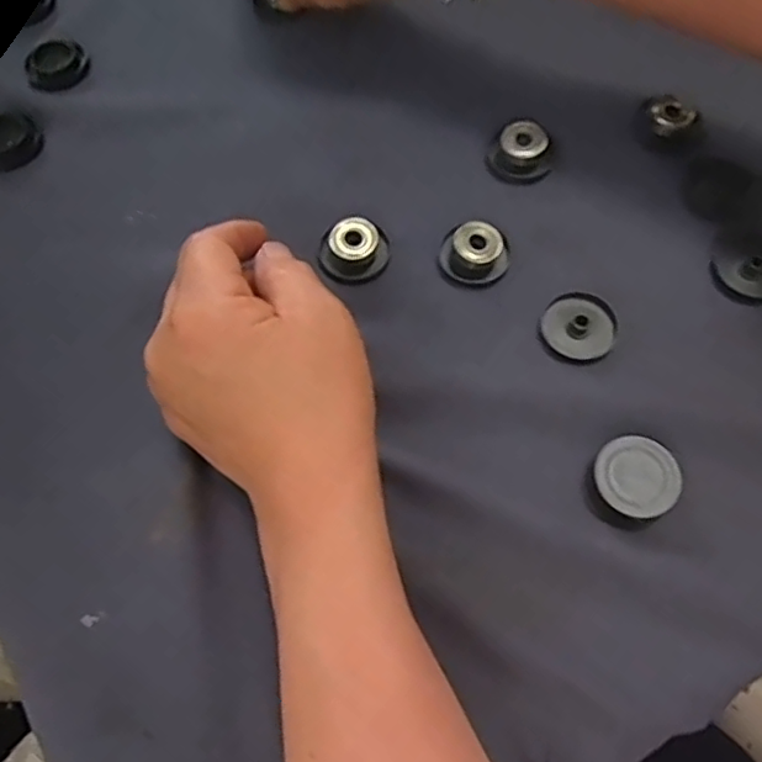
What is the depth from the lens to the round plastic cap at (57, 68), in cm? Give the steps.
Opposite edges: (24, 65), (90, 65)
Real size parallel to the image plane ≈ 3.6 cm
Size in the image = 90 - 24 = 66 px
Focal length ≈ 700 px
Depth = focal length × real size / size in the image = 700 × 3.6 / 66 = 38.2 cm
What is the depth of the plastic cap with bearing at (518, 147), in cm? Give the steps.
Opposite edges: (486, 153), (551, 152)
Real size parallel to the image plane ≈ 3.1 cm
Size in the image = √((551 - 486)² + (153 - 152)²) = 65 px
Depth = focal length × real size / size in the image = 700 × 3.1 / 65 = 33.4 cm
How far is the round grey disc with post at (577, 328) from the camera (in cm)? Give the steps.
Opposite edges: (538, 328), (617, 328)
Real size parallel to the image plane ≈ 3.4 cm
Size in the image = 617 - 538 = 79 px
Depth = focal length × real size / size in the image = 700 × 3.4 / 79 = 30.1 cm
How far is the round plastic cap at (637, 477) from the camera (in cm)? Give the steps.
Opposite edges: (593, 477), (682, 477)
Real size parallel to the image plane ≈ 3.5 cm
Size in the image = 682 - 593 = 89 px
Depth = focal length × real size / size in the image = 700 × 3.5 / 89 = 27.5 cm
